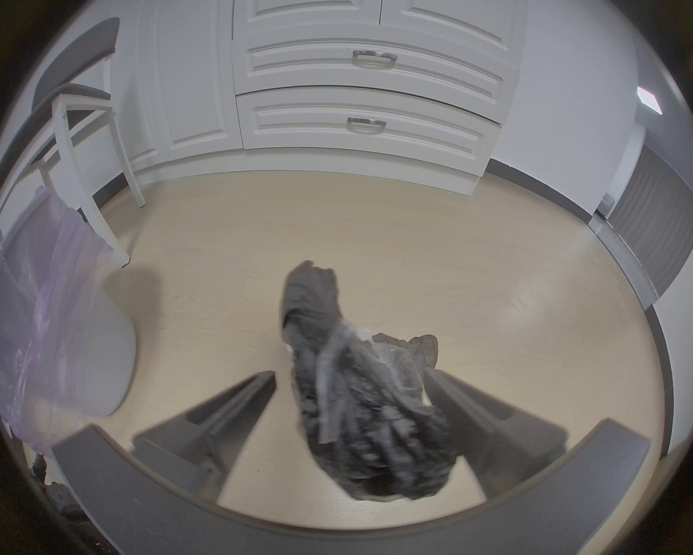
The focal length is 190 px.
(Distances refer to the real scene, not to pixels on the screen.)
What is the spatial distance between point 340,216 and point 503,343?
0.382 meters

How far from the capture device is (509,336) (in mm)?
232

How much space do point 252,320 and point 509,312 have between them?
41.2 cm

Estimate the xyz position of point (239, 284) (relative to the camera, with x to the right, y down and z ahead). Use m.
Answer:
(-0.166, 0.009, 0.263)

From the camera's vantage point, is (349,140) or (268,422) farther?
(349,140)

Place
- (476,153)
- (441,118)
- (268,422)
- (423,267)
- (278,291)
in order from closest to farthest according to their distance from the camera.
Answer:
(268,422)
(278,291)
(423,267)
(441,118)
(476,153)

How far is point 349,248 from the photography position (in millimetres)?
332

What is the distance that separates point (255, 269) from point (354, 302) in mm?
168

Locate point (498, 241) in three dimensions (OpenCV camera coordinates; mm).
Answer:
(392, -95, 400)

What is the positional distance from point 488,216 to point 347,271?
1.699ft

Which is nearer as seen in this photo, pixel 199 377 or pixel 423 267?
pixel 199 377

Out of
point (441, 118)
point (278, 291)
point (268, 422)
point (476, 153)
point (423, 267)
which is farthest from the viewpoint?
point (476, 153)

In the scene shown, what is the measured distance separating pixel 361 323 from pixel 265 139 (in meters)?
0.624

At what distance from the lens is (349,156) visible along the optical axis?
0.527 m

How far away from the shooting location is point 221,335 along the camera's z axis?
0.210m

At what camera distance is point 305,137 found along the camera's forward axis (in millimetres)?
479

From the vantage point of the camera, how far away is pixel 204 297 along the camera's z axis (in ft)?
0.795

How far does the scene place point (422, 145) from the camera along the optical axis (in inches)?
18.08

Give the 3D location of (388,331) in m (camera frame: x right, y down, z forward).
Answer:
(0.053, 0.069, 0.234)

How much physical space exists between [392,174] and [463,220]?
271mm

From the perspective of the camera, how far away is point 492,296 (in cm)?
28.2

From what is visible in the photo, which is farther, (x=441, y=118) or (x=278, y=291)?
(x=441, y=118)

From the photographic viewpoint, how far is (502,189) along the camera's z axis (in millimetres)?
730
